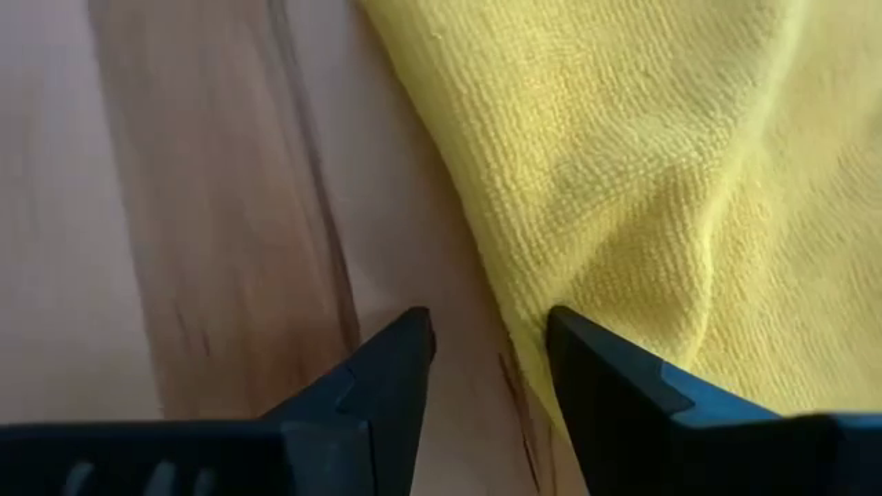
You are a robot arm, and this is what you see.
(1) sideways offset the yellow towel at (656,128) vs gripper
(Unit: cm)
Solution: It's 4.3 cm to the right.
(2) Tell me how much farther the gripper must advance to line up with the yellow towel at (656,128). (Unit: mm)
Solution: 19 mm ahead.
